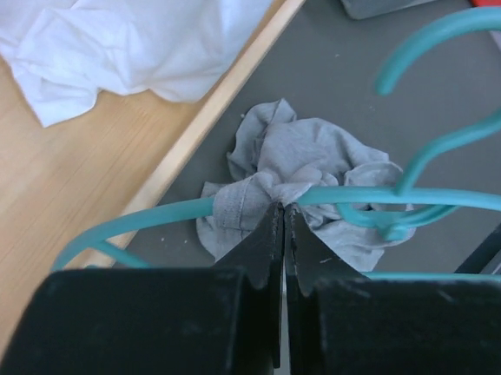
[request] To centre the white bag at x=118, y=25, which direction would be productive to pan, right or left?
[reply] left
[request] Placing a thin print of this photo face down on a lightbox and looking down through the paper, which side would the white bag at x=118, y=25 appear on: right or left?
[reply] right
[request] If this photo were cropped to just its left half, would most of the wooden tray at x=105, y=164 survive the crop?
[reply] yes
